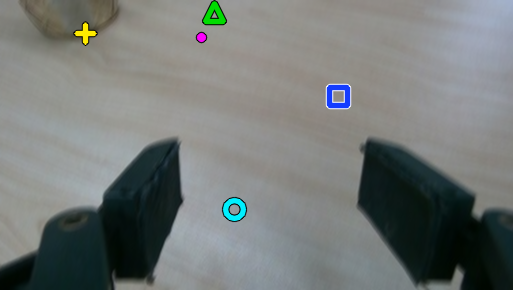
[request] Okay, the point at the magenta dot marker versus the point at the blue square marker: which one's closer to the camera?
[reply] The point at the blue square marker.
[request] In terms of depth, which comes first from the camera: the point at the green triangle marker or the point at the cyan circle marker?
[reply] The point at the cyan circle marker.
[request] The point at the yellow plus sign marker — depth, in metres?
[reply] 0.239 m.
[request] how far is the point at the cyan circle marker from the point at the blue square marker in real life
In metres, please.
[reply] 0.104 m.
